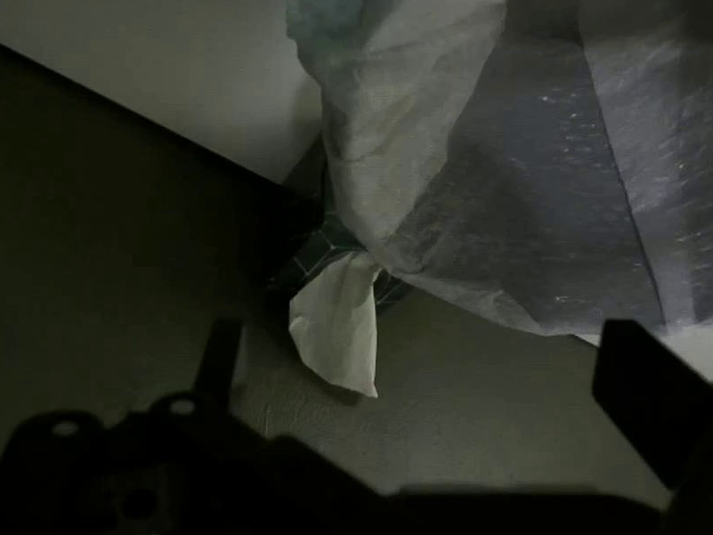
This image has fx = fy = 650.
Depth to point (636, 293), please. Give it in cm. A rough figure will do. Depth: 37 centimeters.
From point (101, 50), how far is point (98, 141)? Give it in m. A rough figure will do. Straight line: 0.08 meters.
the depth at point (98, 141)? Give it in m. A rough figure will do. It's 0.57 meters away.
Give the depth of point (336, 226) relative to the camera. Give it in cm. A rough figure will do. About 52 centimeters from the camera.
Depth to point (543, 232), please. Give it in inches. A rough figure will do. 15 inches.
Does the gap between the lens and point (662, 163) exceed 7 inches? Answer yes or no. Yes.
